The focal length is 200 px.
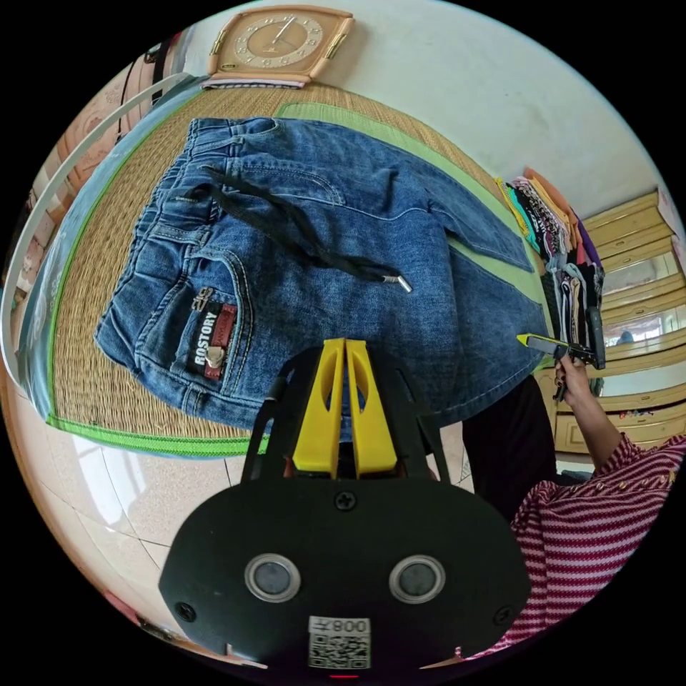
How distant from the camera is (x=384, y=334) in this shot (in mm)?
203

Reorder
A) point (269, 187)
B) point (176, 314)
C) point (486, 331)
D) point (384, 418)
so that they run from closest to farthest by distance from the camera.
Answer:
point (384, 418) → point (176, 314) → point (269, 187) → point (486, 331)

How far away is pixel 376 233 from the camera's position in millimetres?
233

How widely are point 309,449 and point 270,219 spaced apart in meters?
0.20

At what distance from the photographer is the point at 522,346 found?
0.36 metres

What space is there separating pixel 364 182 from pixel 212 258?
0.764ft

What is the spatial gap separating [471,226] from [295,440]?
0.53 m

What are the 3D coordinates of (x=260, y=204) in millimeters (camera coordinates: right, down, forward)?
(-89, -147, 161)

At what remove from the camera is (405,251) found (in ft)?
0.77

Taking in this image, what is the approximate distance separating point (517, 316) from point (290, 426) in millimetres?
540

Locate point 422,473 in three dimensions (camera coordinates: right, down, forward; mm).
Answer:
(25, 42, 58)

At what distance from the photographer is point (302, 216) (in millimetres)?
187

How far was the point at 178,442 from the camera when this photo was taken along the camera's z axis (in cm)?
11.5

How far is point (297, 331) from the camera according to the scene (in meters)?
0.16

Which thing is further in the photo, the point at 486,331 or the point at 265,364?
the point at 486,331

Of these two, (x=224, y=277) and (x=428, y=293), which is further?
(x=428, y=293)

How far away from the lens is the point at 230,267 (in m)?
0.13

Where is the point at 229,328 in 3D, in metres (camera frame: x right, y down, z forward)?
(-0.088, -0.016, 0.132)

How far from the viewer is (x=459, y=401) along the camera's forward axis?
9.33 inches

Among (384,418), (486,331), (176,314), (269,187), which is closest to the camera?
(384,418)

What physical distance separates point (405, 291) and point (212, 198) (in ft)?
0.76

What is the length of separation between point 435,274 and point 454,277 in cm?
9.3

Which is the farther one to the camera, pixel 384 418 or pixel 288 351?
pixel 288 351
